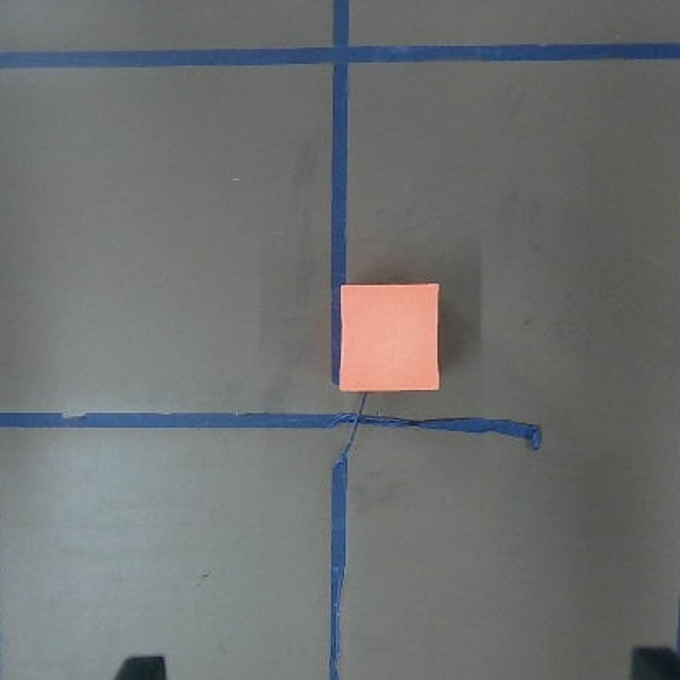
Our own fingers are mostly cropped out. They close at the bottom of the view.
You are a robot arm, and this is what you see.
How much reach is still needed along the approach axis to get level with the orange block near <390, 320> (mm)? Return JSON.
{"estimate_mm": 302}

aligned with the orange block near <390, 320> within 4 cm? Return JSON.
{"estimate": false}

